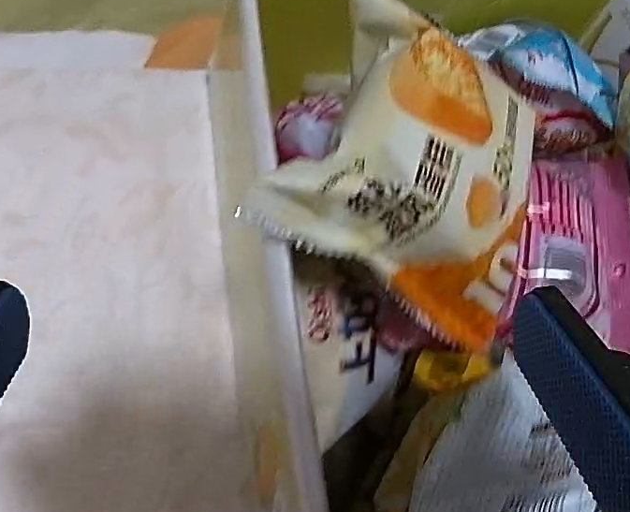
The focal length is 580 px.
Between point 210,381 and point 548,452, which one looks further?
point 210,381

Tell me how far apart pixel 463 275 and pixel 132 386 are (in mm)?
168

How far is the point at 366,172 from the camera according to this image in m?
0.162

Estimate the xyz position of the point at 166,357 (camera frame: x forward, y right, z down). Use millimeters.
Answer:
(274, -71, 51)

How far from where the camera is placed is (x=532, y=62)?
0.242m

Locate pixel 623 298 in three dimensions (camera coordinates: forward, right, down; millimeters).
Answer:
(227, 134, 25)

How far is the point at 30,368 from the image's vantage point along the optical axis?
9.78 inches

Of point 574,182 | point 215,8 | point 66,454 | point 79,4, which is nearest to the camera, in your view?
point 574,182

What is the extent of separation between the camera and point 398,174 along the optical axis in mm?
161

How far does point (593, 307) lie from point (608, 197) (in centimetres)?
5.4

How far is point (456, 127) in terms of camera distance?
0.170 m

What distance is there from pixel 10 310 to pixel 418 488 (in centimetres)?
12.2

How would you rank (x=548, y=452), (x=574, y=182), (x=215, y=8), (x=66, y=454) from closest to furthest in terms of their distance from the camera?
(x=548, y=452) < (x=574, y=182) < (x=66, y=454) < (x=215, y=8)

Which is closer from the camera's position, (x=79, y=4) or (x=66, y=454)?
(x=66, y=454)

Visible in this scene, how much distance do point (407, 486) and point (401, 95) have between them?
0.121m

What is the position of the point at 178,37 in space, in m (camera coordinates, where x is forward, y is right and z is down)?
(0.523, -0.134, -0.210)

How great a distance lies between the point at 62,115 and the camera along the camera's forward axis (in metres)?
0.287

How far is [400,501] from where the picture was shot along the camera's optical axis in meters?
0.170

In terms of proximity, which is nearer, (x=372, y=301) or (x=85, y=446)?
(x=372, y=301)

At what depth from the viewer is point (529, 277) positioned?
20.3cm

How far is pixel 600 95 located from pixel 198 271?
22.8cm

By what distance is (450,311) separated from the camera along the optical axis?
18.3cm

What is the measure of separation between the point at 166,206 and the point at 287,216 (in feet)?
0.477
